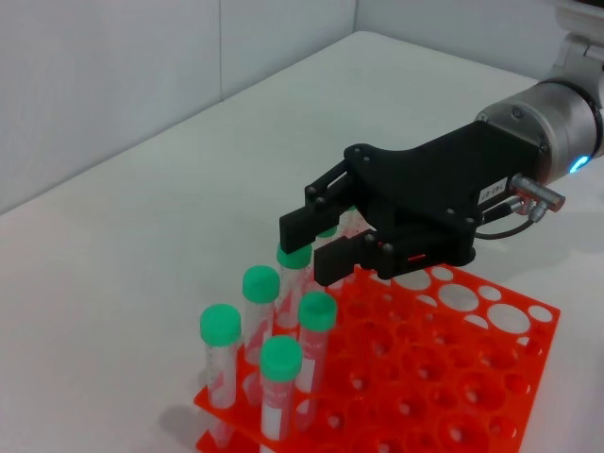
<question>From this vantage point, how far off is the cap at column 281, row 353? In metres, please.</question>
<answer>0.279 m</answer>
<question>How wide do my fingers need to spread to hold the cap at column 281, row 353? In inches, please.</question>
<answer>0.8 in</answer>
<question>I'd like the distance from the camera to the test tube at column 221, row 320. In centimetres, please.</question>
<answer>29.2 cm</answer>
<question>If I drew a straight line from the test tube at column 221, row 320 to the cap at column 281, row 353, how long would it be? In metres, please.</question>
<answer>0.036 m</answer>
